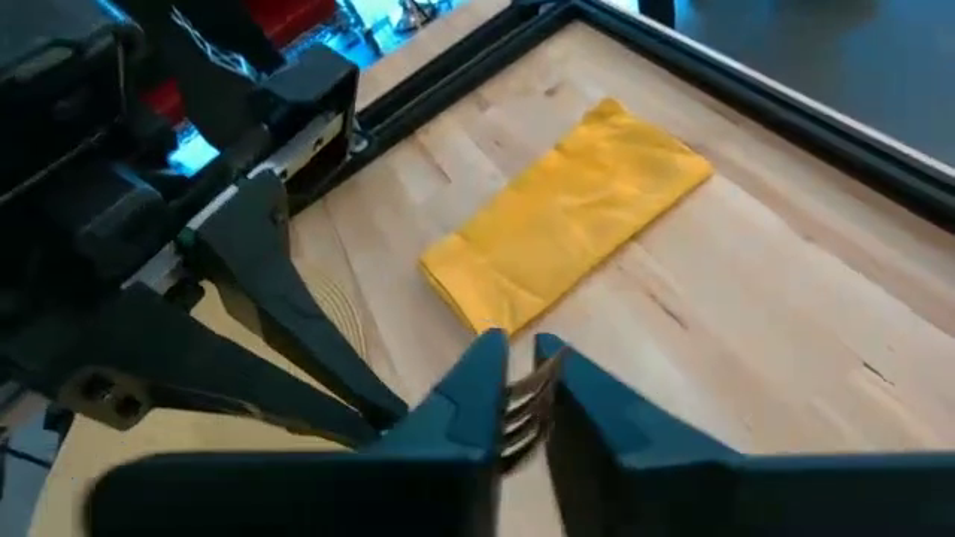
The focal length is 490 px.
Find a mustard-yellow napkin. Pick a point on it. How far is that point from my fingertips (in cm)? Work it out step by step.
Where the fingertips would meet: at (523, 352), depth ≈ 10.9 cm
Mustard-yellow napkin: at (575, 224), depth ≈ 40.3 cm
Forward = object depth − fingertip depth = 40.3 − 10.9 = 29.4 cm
Right of the fingertips ≈ 7.1 cm
Down from the fingertips ≈ -5.7 cm
Distance = √(forward² + right² + down²) = √(29.4² + 7.1² + (-5.7)²) = 30.8 cm
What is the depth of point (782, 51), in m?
1.539
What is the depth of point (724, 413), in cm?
29.9
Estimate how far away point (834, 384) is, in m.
0.285
